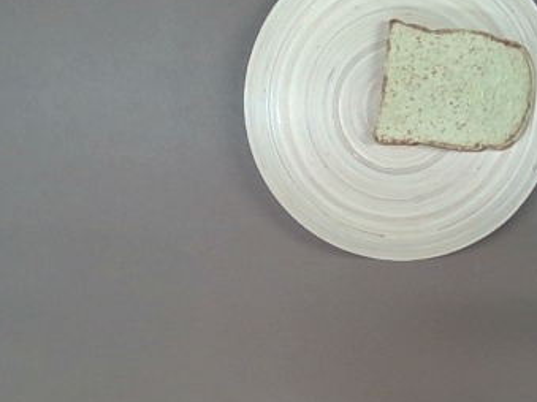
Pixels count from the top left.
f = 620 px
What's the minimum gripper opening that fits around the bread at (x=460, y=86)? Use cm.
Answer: 14.1 centimetres.
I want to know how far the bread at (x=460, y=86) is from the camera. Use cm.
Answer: 58.0 centimetres.
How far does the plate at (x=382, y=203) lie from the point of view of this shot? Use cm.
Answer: 61.9 centimetres.
